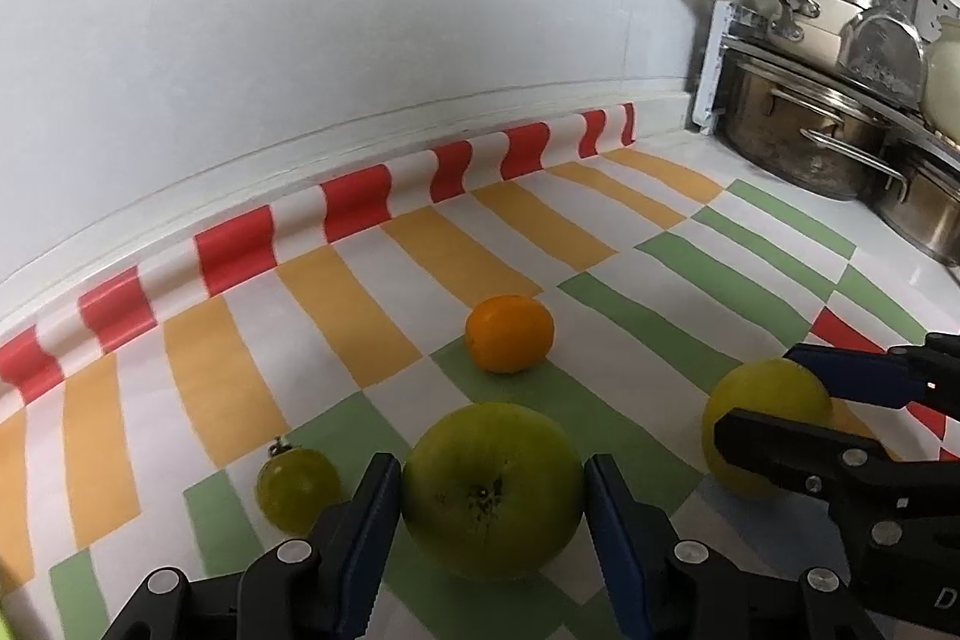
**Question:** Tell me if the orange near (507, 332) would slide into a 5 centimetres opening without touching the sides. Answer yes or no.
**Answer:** Yes.

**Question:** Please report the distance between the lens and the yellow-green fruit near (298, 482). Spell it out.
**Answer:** Thirteen centimetres.

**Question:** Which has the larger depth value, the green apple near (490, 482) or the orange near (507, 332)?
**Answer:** The orange.

